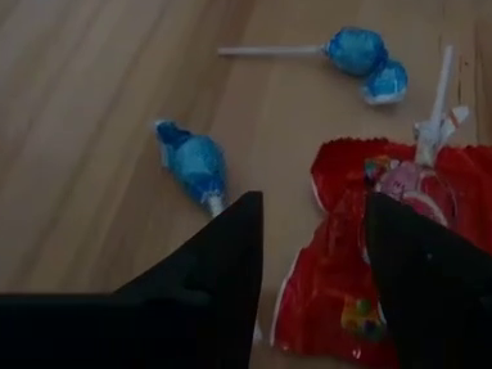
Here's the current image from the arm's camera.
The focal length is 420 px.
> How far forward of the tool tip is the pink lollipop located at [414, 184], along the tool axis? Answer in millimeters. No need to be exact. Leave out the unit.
20
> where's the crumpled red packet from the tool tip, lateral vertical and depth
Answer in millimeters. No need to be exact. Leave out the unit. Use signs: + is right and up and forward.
[6, -22, 11]
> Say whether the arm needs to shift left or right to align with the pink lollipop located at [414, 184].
right
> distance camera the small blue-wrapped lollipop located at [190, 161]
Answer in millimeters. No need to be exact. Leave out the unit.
151
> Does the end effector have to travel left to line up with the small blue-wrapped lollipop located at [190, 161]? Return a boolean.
True
